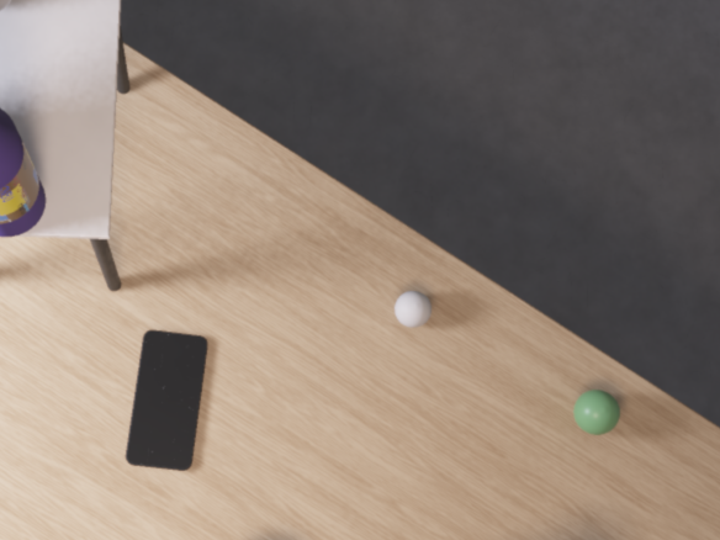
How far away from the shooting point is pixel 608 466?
1.209 meters

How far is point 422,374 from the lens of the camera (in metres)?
1.203

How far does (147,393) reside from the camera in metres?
1.149

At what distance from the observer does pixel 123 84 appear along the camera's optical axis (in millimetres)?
1204

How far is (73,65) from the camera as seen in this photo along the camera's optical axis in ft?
2.987

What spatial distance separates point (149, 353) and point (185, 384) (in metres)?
0.050

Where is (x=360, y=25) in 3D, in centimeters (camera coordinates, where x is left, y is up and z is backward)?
(-0.1, 45.7, -206.6)

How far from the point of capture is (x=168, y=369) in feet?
3.800

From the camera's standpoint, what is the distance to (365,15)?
207.2 cm

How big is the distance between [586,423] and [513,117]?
0.994 metres

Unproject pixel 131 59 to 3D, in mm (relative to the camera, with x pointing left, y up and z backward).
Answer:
(257, 236, -1240)

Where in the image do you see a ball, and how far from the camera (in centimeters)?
(413,308), 117.8 centimeters

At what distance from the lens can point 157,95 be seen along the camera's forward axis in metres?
1.235

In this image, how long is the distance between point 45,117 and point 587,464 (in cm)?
67.9
